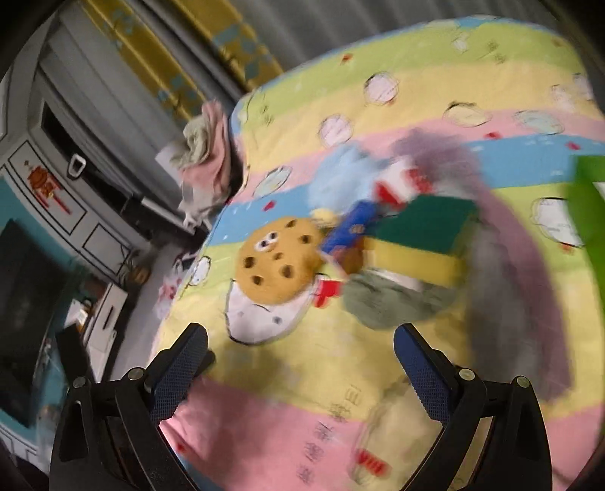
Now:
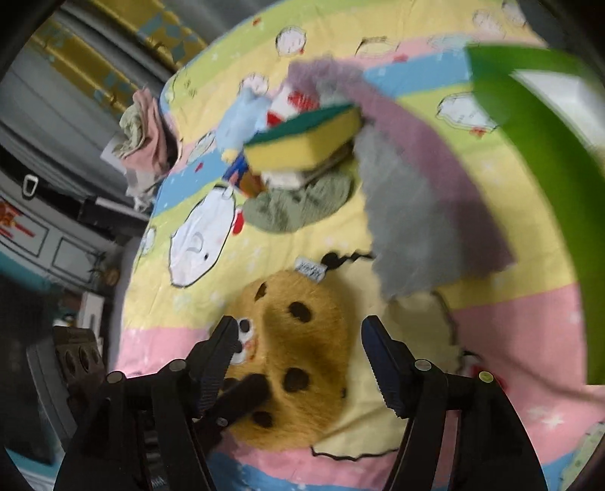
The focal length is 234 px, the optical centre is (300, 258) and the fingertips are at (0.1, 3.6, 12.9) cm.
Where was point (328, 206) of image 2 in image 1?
[435, 311]
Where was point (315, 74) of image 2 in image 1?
[437, 156]
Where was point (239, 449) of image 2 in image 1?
out of view
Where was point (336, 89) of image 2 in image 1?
[458, 182]
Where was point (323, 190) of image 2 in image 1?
[436, 298]
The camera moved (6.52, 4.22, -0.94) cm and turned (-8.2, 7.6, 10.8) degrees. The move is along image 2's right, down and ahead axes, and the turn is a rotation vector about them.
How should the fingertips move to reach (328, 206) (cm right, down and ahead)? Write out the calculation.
Match in image 1: (435, 311)
Lens distortion: too large to triangulate
Depth by eye ≈ 18.6 cm
Right of the camera ≈ 2.2 cm
Down from the camera ≈ -4.3 cm
Offset = (right, down, depth) - fingertips = (2.2, -4.3, 18.6) - (0.1, 3.6, 12.9) = (2.1, -7.9, 5.7) cm
Would closing now pinch that exact spot? no
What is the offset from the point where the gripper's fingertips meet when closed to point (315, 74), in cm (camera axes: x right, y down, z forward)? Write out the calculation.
Match in image 1: (437, 156)
Lens distortion: too large to triangulate
Depth by eye ≈ 17.4 cm
Right of the camera ≈ 1.4 cm
Down from the camera ≈ -17.8 cm
Offset = (right, down, depth) - fingertips = (1.4, -17.8, 17.4) - (0.1, 3.6, 12.9) = (1.3, -21.4, 4.5) cm
Would closing now pinch that exact spot? no
